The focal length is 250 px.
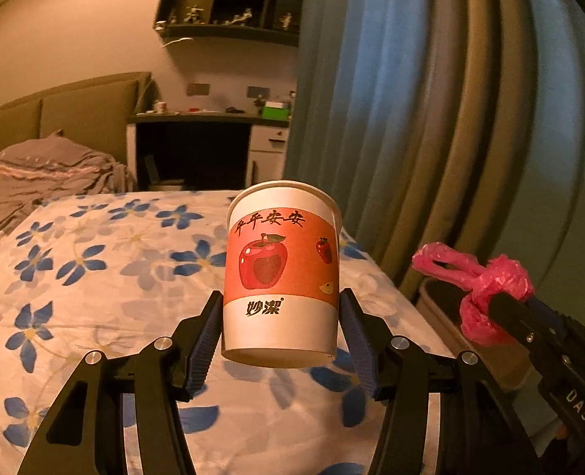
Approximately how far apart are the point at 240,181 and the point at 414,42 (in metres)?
1.275

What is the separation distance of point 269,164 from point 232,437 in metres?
1.412

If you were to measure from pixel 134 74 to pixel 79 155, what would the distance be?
28.03 inches

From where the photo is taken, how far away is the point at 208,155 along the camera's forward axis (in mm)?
1475

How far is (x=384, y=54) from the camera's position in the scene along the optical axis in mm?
529

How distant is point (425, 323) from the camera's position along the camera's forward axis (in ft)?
1.031

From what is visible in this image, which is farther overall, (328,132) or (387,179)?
(328,132)

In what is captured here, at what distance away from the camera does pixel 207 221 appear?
1.596 ft

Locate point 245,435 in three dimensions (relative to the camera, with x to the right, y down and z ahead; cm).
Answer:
(-3.8, 17.3, 16.5)

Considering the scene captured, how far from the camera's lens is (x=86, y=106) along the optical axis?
109.9 cm

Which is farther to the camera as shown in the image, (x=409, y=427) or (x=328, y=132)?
(x=328, y=132)

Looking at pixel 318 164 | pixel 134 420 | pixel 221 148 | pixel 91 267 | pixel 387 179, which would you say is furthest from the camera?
pixel 221 148

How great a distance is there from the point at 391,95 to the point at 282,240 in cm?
62.6

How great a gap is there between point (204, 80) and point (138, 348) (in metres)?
1.911

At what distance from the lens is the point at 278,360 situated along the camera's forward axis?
10.5 centimetres

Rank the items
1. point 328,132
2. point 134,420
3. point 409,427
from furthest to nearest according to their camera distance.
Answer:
point 328,132 > point 134,420 > point 409,427

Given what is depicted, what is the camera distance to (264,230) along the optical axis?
0.374 feet

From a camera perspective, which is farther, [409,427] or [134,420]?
[134,420]

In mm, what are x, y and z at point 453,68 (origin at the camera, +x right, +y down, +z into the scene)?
(347, -356, 356)

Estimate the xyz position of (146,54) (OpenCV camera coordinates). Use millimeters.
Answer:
(-1064, -1363, 1240)

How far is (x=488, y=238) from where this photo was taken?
39.8cm

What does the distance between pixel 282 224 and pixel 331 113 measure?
907 mm

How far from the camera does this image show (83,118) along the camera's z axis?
1.111 meters
